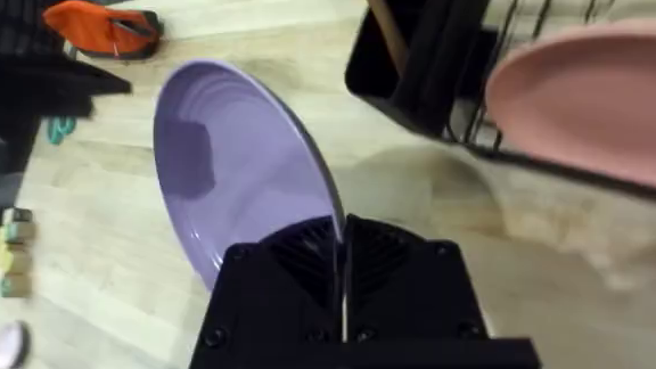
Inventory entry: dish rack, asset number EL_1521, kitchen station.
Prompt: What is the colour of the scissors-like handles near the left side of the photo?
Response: Teal

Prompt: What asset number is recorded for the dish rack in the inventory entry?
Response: The asset number recorded for the dish rack is EL_1521.

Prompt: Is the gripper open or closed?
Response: Closed

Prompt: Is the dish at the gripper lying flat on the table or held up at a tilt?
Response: The dish is held up at a tilt.

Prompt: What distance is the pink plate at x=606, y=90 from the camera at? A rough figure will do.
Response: Estimated at 260mm.

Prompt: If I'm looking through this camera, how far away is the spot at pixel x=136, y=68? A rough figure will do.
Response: About 728mm from the camera.

